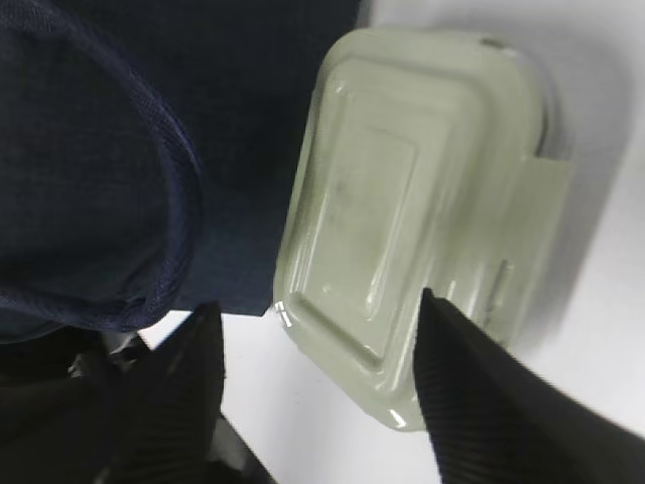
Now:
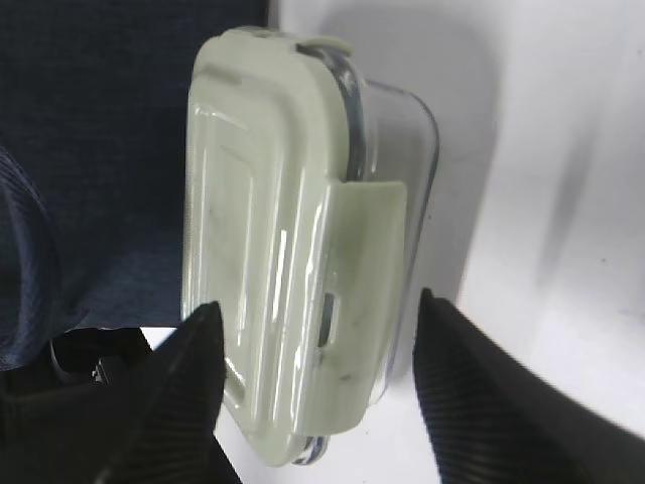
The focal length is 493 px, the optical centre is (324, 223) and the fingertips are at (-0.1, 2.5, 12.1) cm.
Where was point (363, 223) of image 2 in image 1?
[541, 196]
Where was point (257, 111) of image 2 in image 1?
[433, 92]
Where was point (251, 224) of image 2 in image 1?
[408, 197]
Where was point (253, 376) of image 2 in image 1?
[397, 344]
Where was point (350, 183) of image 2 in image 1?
[540, 158]
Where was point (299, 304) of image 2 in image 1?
[471, 270]
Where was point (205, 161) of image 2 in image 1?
[339, 139]
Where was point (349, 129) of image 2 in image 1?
[542, 111]
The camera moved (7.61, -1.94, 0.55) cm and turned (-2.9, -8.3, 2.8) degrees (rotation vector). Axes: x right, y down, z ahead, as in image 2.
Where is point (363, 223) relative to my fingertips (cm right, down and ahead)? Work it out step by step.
In image 1: (541, 196)
Lens distortion: small
With the camera's turn undone = (541, 196) rotated by (2.9, 8.3, -2.8) degrees = (632, 154)
Shift in x = 632 - 363 = 269 px
Pixels from centre = 632 - 324 = 308 px
Depth = (focal length × move right - pixels from centre × move ahead) / shift = (493 × 7.61 - 308 × 0.55) / 269 = (3751.73 - 169.4) / 269 = 3582.33 / 269 = 13.3 cm
Right of the camera = (x - centre x) × depth / focal length = (363 - 324) × 13.3 / 493 = 1.1 cm
Down from the camera = (y - centre y) × depth / focal length = (223 - 223) × 13.3 / 493 = 0.0 cm
Offset = (right, down, depth) - fingertips = (1.1, 0.0, 13.3) - (-0.1, 2.5, 12.1) = (1.2, -2.5, 1.2) cm
Between the fingers? no
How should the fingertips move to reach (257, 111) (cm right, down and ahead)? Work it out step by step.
In image 1: (433, 92)
Lens distortion: small
With the camera's turn undone = (433, 92) rotated by (2.9, 8.3, -2.8) degrees = (506, 51)
Shift in x = 506 - 257 = 249 px
Pixels from centre = 506 - 324 = 182 px
Depth = (focal length × move right - pixels from centre × move ahead) / shift = (493 × 7.61 - 182 × 0.55) / 249 = (3751.73 - 100.1) / 249 = 3651.63 / 249 = 14.7 cm
Right of the camera = (x - centre x) × depth / focal length = (257 - 324) × 14.7 / 493 = -2.0 cm
Down from the camera = (y - centre y) × depth / focal length = (111 - 223) × 14.7 / 493 = -3.3 cm
Offset = (right, down, depth) - fingertips = (-2.0, -3.3, 14.7) - (-0.1, 2.5, 12.1) = (-1.9, -5.8, 2.6) cm
Between the fingers? no
